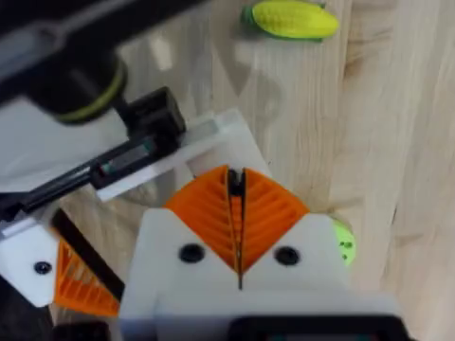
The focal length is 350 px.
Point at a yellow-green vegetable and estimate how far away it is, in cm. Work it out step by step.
Location: (291, 19)
Opposite edges: (240, 18), (337, 22)
Size in pixels = √((337 - 240)² + (22 - 18)²) = 97 px
Real size ≈ 8.9 cm
Depth = focal length × real size / size in pixels = 350 × 8.9 / 97 = 32.1 cm
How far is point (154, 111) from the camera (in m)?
0.18
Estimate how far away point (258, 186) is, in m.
0.18
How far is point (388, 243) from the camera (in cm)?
45.4
